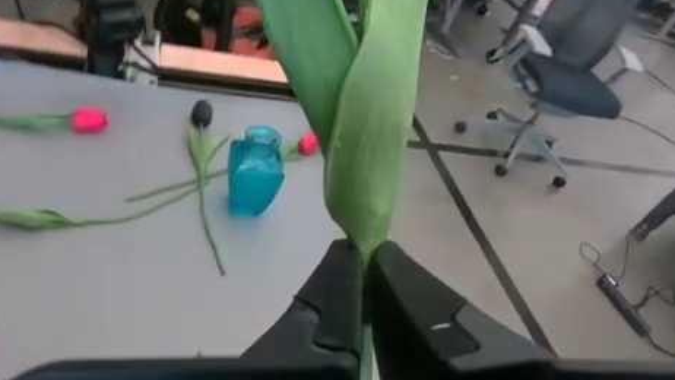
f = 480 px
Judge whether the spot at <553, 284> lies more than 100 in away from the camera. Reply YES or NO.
NO

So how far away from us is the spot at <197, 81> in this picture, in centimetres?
83.8 cm

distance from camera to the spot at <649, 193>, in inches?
116.2 in

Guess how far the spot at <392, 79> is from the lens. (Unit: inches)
3.9 in

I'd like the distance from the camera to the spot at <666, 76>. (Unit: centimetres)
467.9 cm

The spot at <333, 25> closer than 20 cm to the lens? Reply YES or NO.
YES

